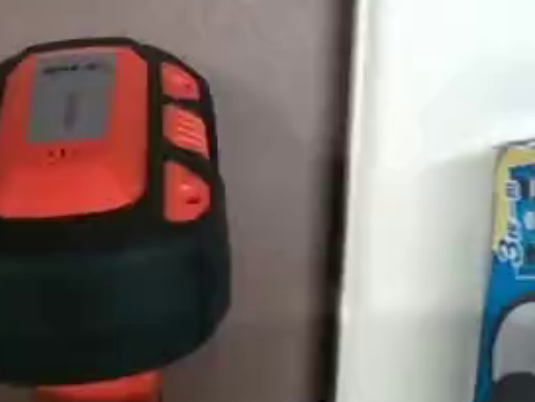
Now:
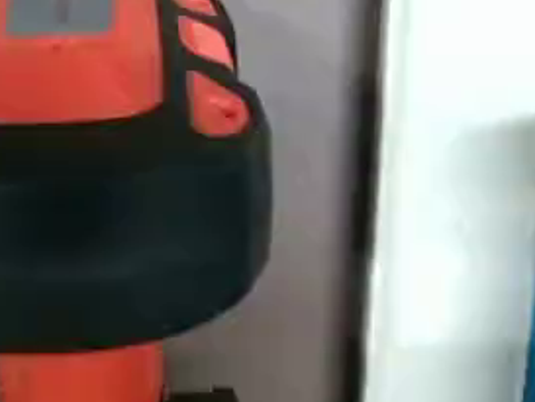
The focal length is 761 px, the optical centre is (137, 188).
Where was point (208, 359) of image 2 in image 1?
[203, 362]
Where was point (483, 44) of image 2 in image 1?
[438, 91]
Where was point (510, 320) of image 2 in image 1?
[463, 327]
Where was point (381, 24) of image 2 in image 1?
[350, 75]
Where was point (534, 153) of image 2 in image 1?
[483, 184]
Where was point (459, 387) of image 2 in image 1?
[419, 384]
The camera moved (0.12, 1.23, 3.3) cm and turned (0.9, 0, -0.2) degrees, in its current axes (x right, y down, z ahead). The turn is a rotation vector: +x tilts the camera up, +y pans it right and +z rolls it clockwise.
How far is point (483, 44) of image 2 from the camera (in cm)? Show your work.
Match in image 1: (438, 91)
Lens distortion: small
Without the rotation = (438, 91) rotated by (-0.9, 0, 0.2) degrees = (438, 104)
Parallax in y = 104 − 44 = 60 px
Pixels from centre = 104 − 188 = -84 px
Depth = (focal length × move down − pixels from centre × move ahead) ÷ parallax = (761 × 1.23 − (-84) × 3.3) ÷ 60 = (936.03 − (-277.2)) ÷ 60 = 1213.23 ÷ 60 = 20.2 cm
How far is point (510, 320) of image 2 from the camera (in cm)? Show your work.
Match in image 1: (463, 327)
Lens distortion: small
Without the rotation = (463, 327) rotated by (-0.9, 0, 0.2) degrees = (463, 341)
Parallax in x = 463 − 510 = -47 px
Pixels from centre = 463 − 137 = 326 px
Depth = (focal length × move right − pixels from centre × move ahead) ÷ parallax = (761 × 0.12 − 326 × 3.3) ÷ (-47) = (91.32 − 1075.8) ÷ (-47) = -984.48 ÷ (-47) = 20.9 cm
